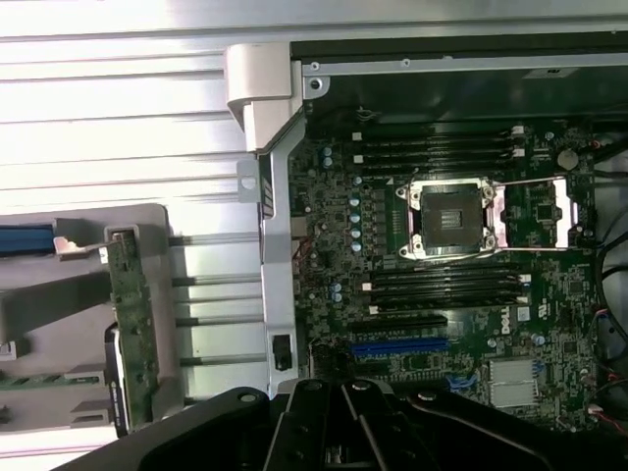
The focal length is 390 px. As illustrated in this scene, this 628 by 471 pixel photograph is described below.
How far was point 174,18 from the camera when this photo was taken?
36.7 centimetres

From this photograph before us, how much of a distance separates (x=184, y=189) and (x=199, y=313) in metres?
0.12

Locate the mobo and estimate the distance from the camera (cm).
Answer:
[442,245], 36.2 cm

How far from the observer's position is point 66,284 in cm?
30.6

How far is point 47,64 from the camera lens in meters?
0.37

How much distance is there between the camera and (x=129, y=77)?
1.206ft

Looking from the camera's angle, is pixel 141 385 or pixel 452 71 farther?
pixel 141 385

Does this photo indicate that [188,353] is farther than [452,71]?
Yes

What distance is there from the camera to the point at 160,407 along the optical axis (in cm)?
34.1

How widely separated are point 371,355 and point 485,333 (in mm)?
111

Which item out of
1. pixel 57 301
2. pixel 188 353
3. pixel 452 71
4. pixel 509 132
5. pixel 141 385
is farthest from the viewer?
pixel 188 353

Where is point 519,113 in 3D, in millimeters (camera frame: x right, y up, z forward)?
(185, 114, 344)

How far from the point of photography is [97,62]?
14.43 inches

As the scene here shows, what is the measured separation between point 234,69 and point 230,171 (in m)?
0.17

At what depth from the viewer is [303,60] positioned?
20.7 cm

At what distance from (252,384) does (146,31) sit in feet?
1.17

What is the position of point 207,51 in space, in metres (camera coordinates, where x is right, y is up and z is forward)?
(-0.101, 0.181, 0.368)

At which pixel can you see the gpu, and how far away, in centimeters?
(132, 313), 31.5 centimeters

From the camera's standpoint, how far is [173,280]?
37.5 centimetres
